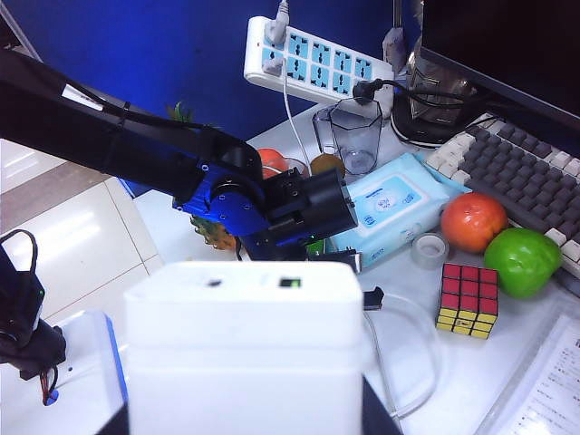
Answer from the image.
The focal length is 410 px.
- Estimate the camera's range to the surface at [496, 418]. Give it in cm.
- About 41.5 cm.
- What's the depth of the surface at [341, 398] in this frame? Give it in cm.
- Close to 8.5 cm.
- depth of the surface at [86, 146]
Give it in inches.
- Roughly 11.1 in.
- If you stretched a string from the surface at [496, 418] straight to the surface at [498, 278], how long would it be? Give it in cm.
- I get 14.5 cm.
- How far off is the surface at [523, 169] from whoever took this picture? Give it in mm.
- Looks like 553 mm.
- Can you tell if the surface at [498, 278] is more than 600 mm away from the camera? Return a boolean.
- false
